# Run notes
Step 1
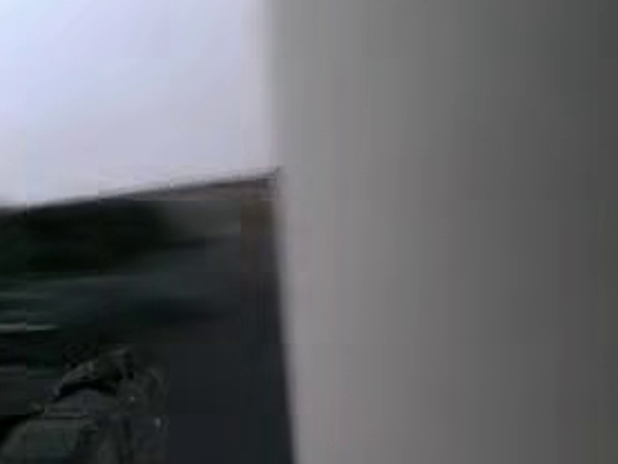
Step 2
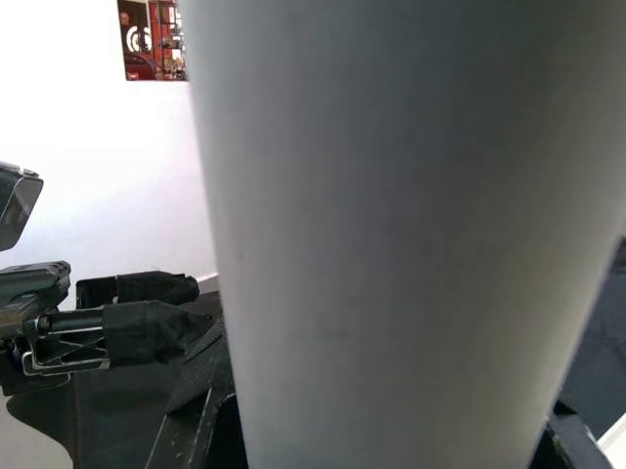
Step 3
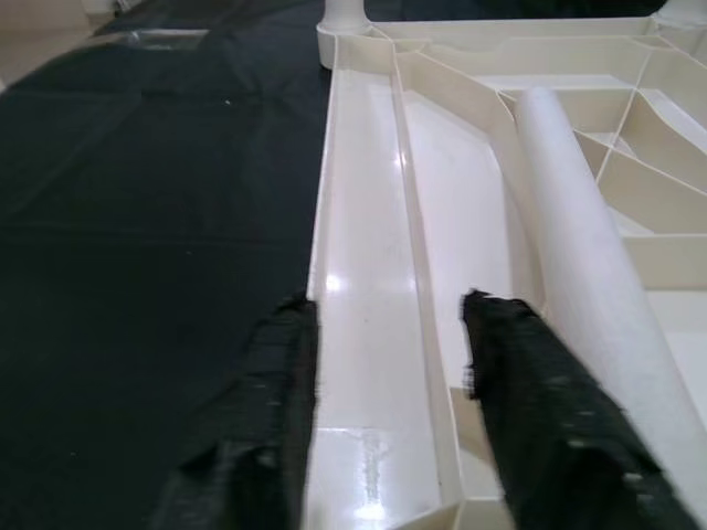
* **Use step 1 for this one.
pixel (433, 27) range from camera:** 0.05 metres
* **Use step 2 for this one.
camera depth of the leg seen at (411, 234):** 0.04 metres
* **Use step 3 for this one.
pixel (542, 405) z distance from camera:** 0.07 metres
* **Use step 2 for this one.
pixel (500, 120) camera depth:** 0.04 metres
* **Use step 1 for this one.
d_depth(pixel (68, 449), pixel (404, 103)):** 0.03 metres
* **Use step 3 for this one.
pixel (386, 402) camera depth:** 0.18 metres
